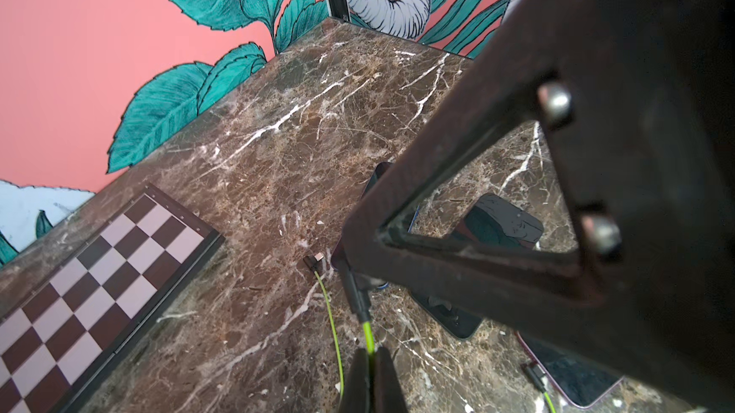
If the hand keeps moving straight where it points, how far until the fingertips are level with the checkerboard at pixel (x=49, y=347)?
0.128 metres
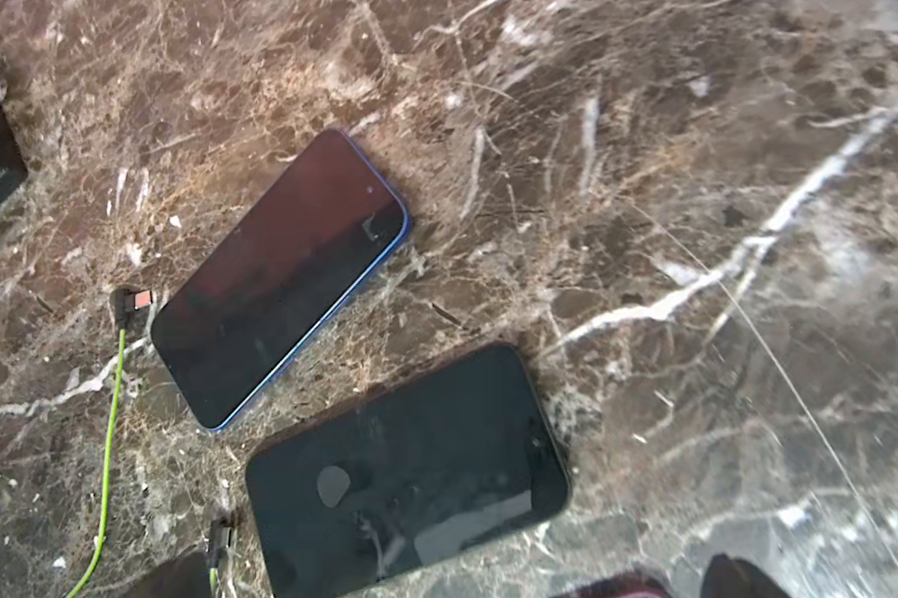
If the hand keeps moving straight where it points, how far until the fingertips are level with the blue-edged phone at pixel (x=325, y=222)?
0.193 metres
